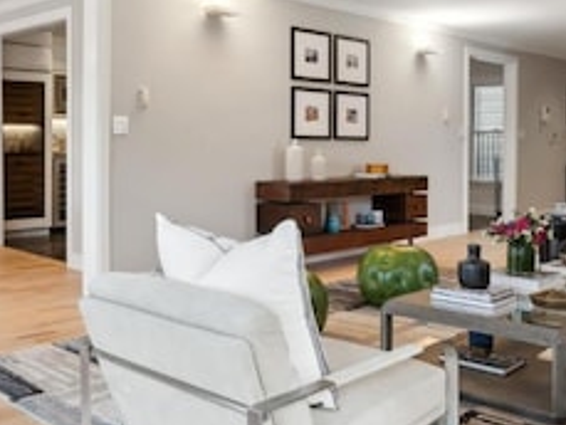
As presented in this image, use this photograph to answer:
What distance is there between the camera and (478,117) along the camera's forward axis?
10.9 m

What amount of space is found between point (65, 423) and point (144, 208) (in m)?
2.63

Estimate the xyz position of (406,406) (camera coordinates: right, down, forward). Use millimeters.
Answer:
(321, 519, 2124)

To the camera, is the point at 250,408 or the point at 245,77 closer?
the point at 250,408

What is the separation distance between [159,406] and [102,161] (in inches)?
127

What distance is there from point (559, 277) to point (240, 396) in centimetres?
238

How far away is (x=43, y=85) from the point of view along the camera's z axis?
26.8 ft

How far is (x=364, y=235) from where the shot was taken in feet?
22.0

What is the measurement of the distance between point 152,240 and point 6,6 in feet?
10.2

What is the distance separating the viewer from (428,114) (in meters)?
8.25

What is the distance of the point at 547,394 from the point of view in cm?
317

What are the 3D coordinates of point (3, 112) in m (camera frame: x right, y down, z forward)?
(-3.07, -1.10, 7.65)

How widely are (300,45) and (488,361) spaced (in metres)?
3.81

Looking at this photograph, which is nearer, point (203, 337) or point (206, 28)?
point (203, 337)

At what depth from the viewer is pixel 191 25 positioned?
549 cm

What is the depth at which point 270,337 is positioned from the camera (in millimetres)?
1684

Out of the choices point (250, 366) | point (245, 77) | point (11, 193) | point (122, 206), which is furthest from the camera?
point (11, 193)

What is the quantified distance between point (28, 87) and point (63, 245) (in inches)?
79.0

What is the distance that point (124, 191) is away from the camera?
16.8ft

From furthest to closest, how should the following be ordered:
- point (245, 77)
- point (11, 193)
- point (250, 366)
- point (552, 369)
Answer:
1. point (11, 193)
2. point (245, 77)
3. point (552, 369)
4. point (250, 366)

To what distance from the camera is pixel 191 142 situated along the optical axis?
221 inches

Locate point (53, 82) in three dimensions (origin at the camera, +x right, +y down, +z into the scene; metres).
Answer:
(-2.72, -1.53, 8.27)
